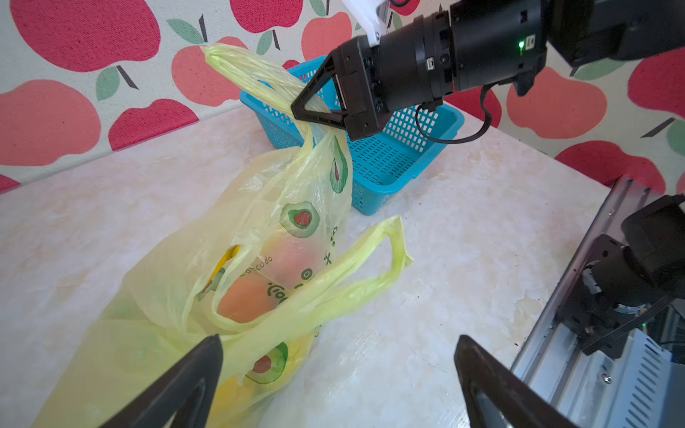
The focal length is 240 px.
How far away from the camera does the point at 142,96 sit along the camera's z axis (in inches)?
19.94

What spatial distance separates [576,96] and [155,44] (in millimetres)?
878

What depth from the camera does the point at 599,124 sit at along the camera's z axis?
50.5 cm

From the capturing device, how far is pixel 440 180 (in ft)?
1.58

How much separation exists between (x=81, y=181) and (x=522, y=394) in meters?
0.65

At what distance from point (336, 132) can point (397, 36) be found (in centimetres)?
10.1

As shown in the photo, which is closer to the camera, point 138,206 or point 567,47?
point 567,47

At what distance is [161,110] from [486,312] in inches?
28.52

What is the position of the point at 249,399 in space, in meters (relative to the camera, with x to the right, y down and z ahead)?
(-0.090, 0.184, 0.248)

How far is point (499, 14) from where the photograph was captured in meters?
0.15

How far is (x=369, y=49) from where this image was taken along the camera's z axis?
0.19m

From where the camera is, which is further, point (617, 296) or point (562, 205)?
point (562, 205)

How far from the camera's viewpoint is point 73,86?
0.43m

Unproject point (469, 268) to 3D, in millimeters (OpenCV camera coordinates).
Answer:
(204, 85, 370)

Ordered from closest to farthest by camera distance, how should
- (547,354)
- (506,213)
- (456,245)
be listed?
1. (547,354)
2. (456,245)
3. (506,213)

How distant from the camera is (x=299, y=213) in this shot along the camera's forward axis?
0.25m

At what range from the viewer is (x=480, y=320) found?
325 mm

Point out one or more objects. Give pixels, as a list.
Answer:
- fruit (245, 300)
